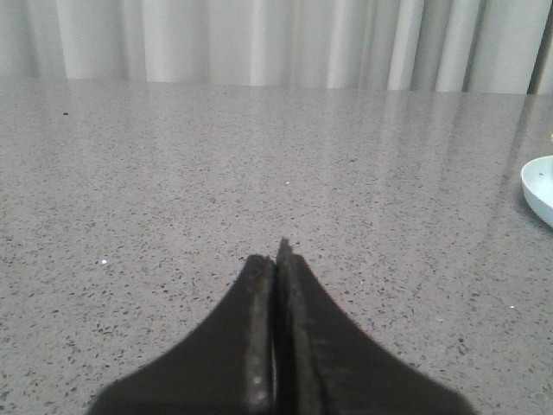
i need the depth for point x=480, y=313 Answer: 22.4 cm.
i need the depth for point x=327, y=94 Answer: 68.9 cm.
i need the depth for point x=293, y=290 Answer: 9.6 cm.
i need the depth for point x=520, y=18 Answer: 69.6 cm.
